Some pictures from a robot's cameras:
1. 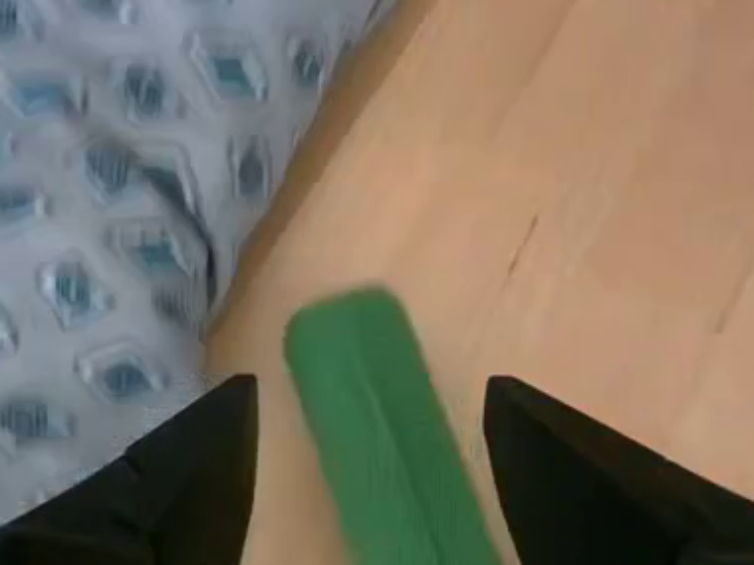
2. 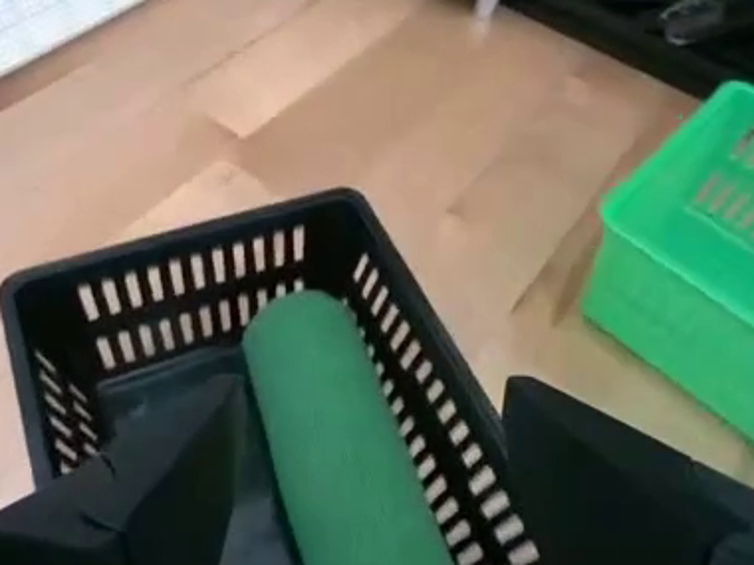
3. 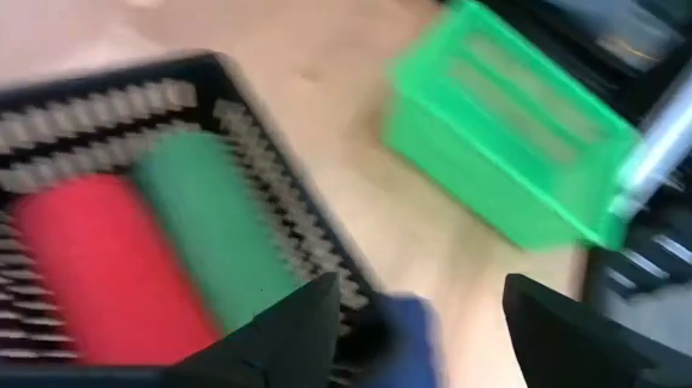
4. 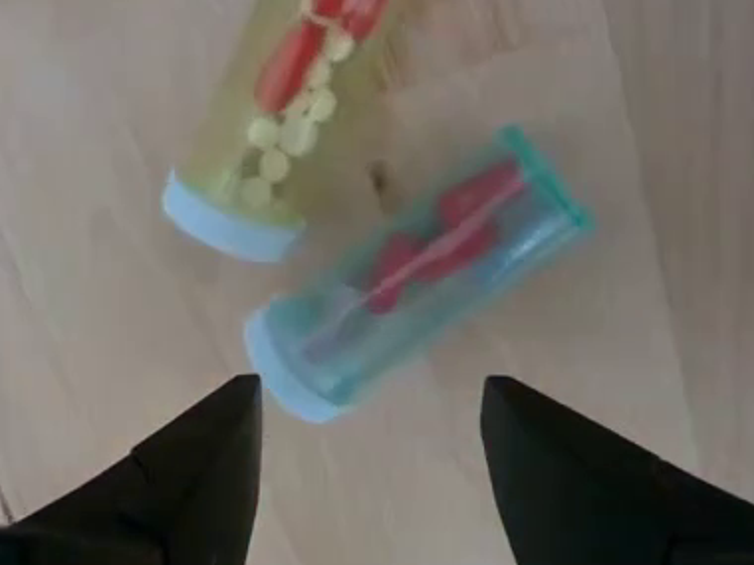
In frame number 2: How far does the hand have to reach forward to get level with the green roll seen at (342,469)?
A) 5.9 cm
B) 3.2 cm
A
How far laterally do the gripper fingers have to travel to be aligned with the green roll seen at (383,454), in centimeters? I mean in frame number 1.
Right by 0.9 cm
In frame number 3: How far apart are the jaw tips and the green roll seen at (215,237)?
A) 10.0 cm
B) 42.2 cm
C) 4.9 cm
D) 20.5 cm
A
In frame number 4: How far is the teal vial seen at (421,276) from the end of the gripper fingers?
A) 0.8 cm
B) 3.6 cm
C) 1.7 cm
B
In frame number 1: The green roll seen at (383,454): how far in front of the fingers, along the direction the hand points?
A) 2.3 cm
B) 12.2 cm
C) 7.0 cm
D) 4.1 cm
D
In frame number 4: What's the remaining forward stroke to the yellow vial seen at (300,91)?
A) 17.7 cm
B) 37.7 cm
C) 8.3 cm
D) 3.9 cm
D
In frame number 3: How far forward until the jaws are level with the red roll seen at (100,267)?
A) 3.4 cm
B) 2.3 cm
A
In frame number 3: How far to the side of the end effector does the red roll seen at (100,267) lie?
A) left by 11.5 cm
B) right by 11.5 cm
A
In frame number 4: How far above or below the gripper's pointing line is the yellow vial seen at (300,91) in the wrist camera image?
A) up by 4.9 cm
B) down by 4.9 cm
A
